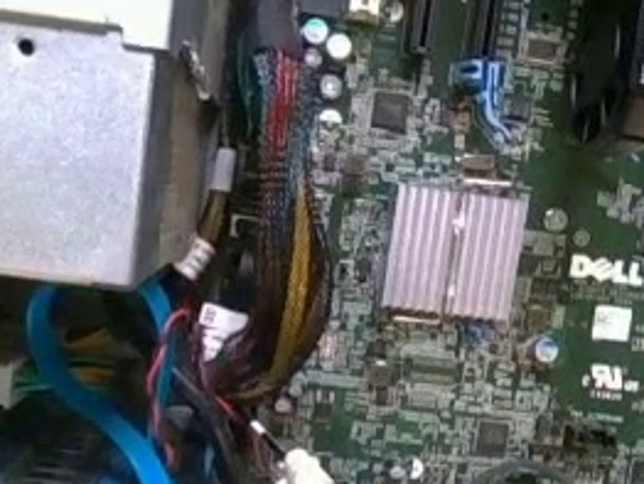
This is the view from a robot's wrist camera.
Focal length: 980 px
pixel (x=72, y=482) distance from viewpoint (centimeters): 22.5
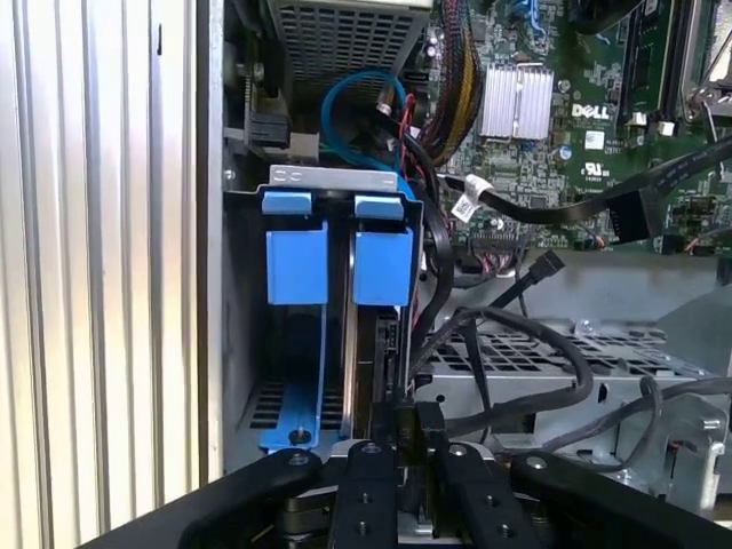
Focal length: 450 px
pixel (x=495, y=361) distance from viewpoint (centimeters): 25.6
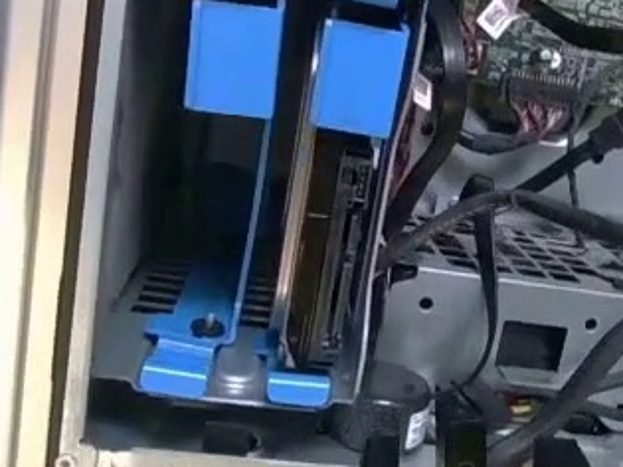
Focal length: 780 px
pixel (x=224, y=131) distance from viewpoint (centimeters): 33.1
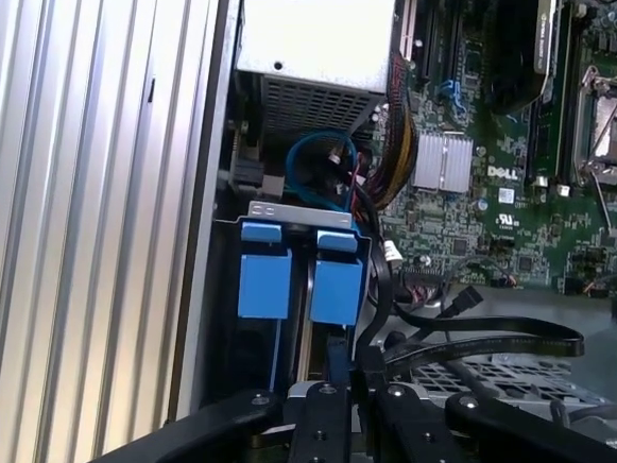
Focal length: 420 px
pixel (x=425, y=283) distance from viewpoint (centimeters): 31.7
